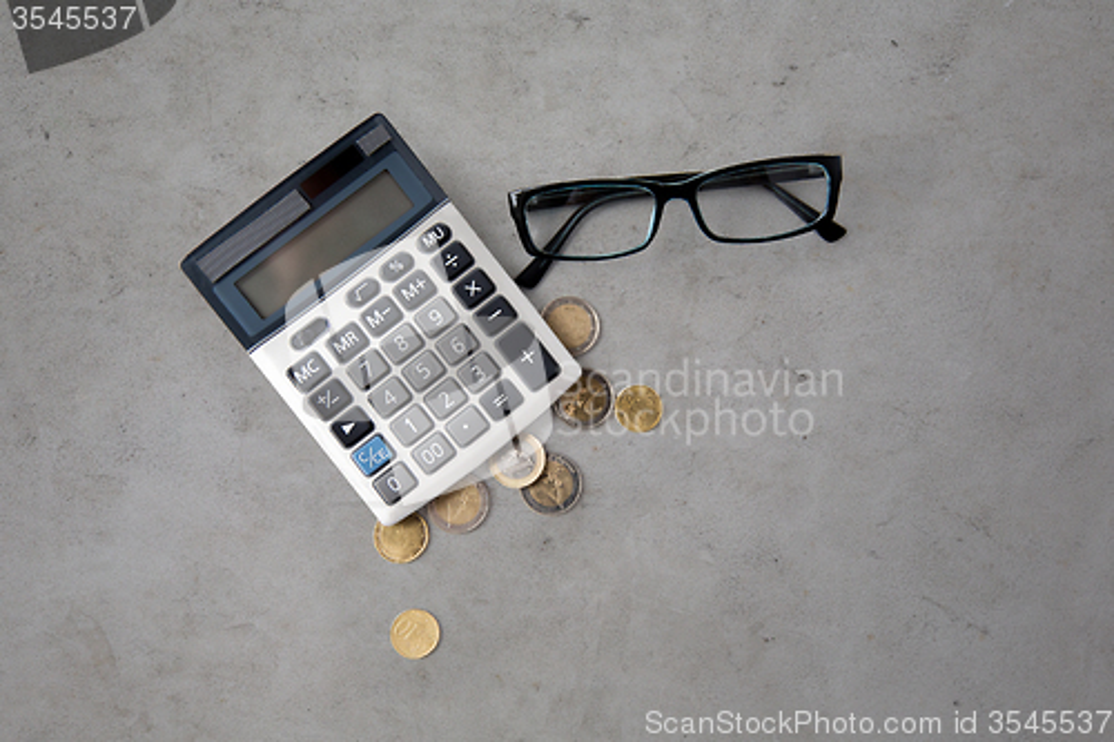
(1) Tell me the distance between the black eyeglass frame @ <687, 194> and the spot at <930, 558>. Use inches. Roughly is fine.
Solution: The distance is about 8 inches.
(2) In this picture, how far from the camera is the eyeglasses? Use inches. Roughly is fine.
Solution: It's 15 inches away.
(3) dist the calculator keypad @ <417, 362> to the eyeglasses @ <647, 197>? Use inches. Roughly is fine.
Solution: About 5 inches apart.
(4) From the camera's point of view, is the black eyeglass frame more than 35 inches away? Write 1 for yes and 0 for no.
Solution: 0
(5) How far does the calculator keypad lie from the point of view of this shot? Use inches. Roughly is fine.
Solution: That's 14 inches.
